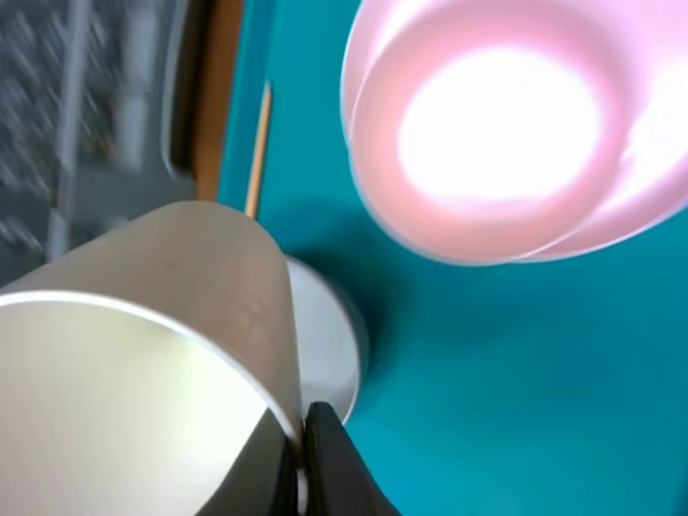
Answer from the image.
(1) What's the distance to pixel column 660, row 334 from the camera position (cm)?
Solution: It's 23.4 centimetres away.
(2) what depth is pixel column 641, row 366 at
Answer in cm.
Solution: 23.8 centimetres, roughly.
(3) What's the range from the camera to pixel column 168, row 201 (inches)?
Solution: It's 12.9 inches away.
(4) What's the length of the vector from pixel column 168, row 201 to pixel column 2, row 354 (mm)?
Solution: Somewhere around 244 millimetres.
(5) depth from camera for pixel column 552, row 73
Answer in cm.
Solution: 23.8 centimetres from the camera.
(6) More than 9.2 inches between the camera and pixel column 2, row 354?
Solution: nope
